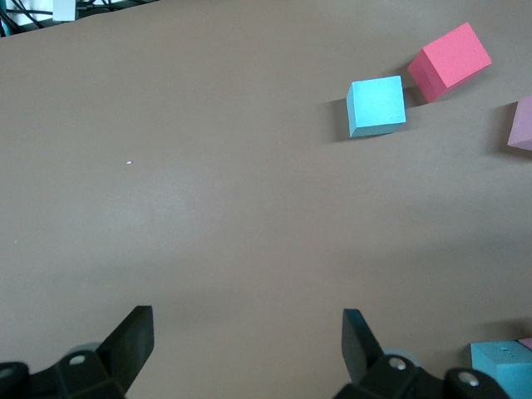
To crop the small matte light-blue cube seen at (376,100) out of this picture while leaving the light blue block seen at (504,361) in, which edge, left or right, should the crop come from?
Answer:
left
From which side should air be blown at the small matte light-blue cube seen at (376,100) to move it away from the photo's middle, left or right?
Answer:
left
